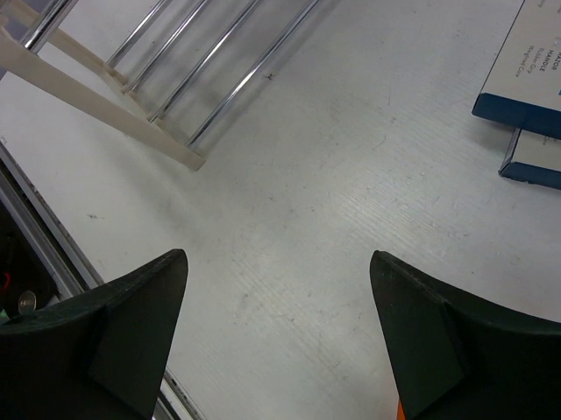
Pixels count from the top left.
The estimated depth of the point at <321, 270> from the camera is 30.2 cm.
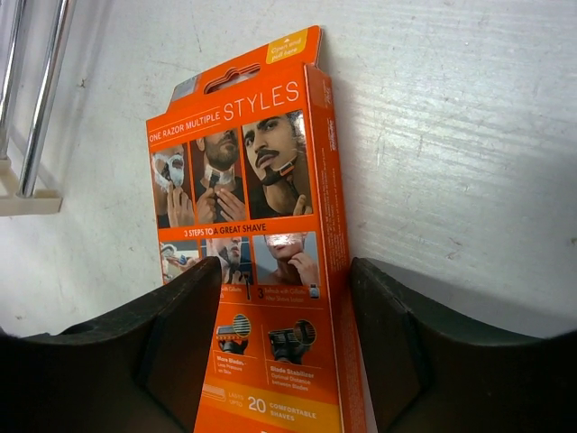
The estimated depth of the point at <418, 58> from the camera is 13.2 cm.
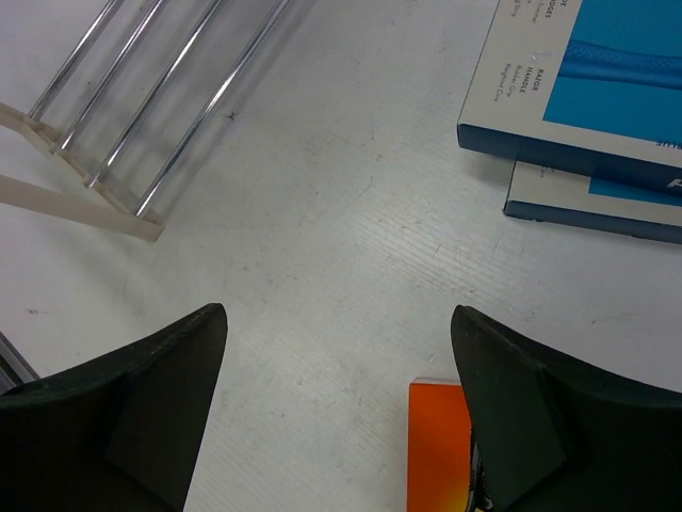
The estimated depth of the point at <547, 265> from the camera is 26.2 cm.
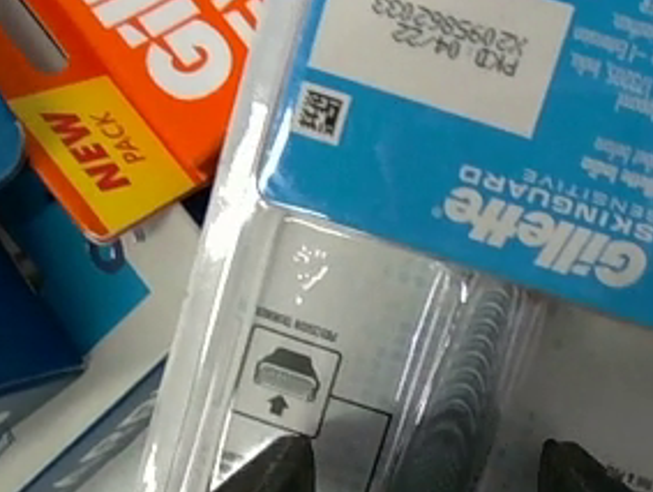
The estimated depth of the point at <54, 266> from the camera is 17.3 cm.
